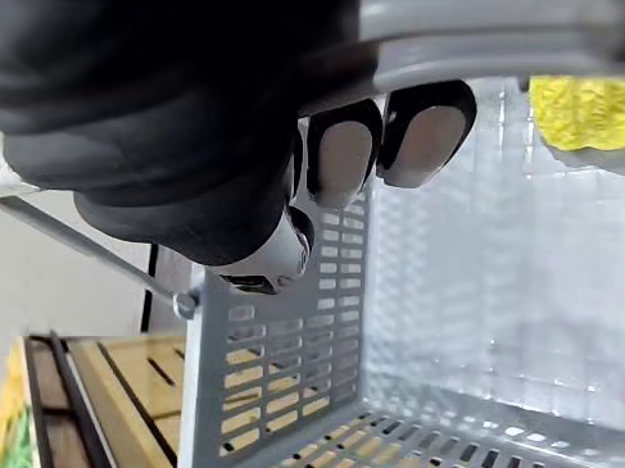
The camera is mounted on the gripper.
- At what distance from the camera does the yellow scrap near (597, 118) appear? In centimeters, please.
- 24.6 cm
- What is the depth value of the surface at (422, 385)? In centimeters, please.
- 33.6 cm
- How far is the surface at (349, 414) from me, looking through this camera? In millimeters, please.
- 332 mm
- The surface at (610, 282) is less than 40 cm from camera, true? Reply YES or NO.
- YES
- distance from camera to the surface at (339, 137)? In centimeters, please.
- 9.2 cm
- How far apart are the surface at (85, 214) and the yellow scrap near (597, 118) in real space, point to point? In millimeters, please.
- 278 mm
